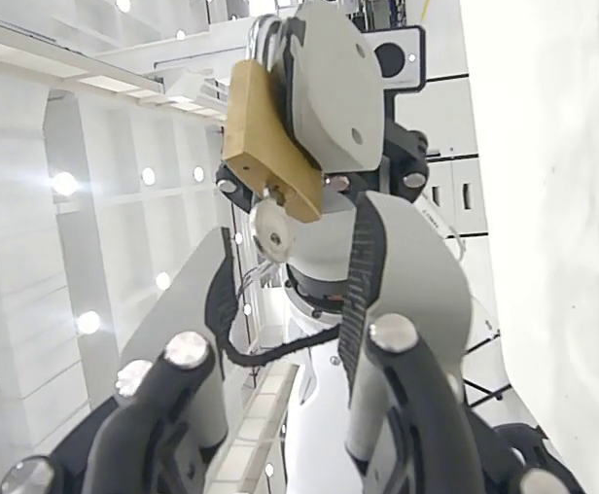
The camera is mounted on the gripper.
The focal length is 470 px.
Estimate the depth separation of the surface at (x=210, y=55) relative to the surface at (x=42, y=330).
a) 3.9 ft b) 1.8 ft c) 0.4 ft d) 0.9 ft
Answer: a
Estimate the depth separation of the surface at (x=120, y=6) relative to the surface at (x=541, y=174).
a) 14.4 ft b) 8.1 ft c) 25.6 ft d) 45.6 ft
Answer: a
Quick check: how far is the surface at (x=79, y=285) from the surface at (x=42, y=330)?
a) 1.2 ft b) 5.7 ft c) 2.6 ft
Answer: c
